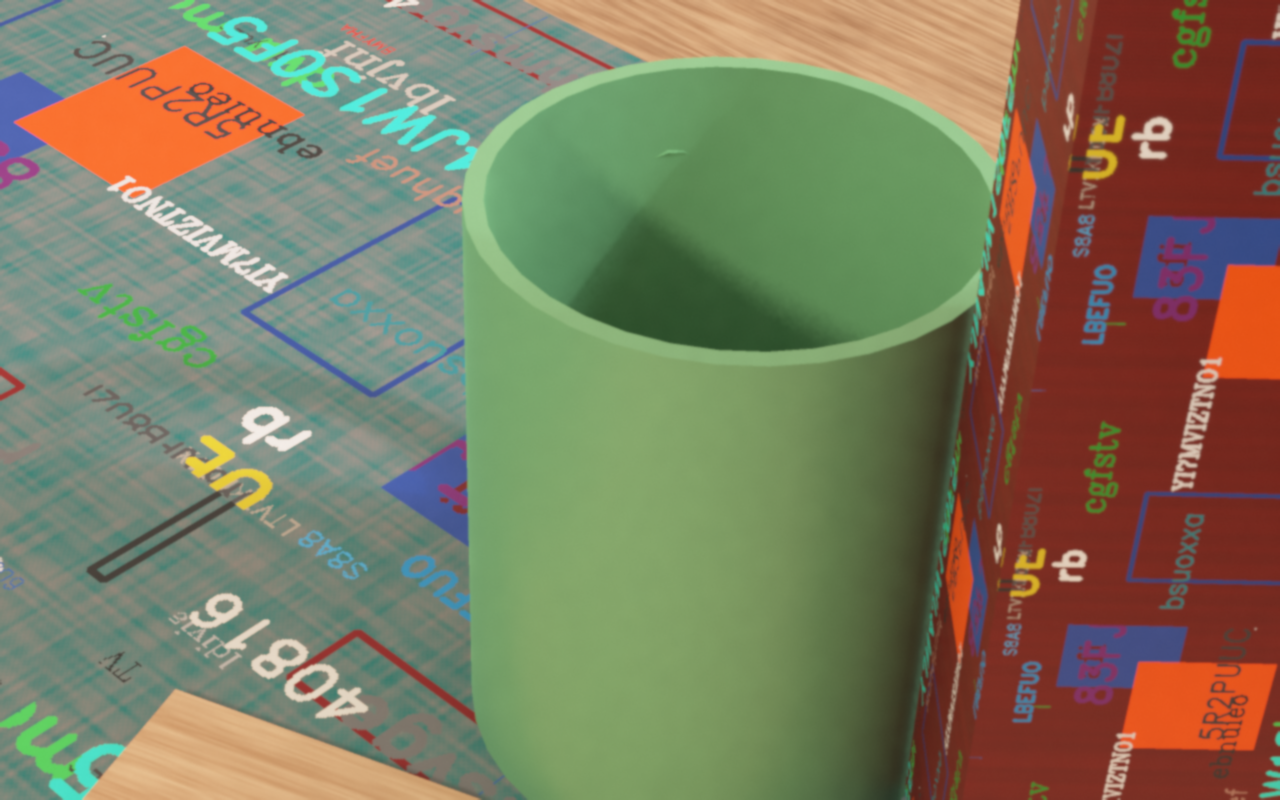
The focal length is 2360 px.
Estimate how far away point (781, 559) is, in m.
0.320
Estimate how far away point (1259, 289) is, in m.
0.261
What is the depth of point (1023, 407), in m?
0.274
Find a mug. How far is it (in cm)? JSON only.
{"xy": [703, 484], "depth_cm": 31.2}
